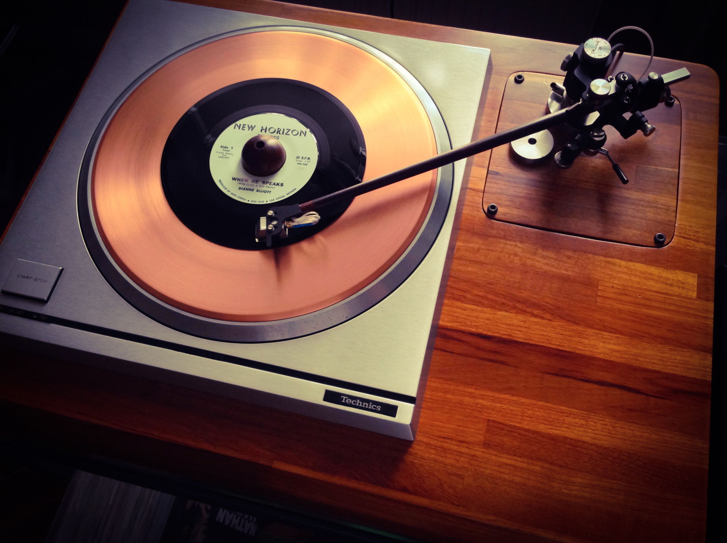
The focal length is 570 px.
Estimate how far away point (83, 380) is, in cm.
46.4
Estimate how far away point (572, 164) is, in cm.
49.6
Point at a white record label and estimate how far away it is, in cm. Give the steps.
Pixel: (267, 184)
Edge pixels: (209, 171), (317, 145)
Size in the image = √((317 - 209)² + (171 - 145)²) = 111 px
True size ≈ 9.4 cm
Depth = focal length · true size / size in the image = 570 · 9.4 / 111 = 48.3 cm
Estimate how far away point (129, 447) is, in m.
0.456
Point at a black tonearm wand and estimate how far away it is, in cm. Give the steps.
Pixel: (569, 116)
Edge pixels: (255, 233), (685, 70)
Size in the image = √((685 - 255)² + (233 - 70)²) = 460 px
True size ≈ 34.9 cm
Depth = focal length · true size / size in the image = 570 · 34.9 / 460 = 43.2 cm
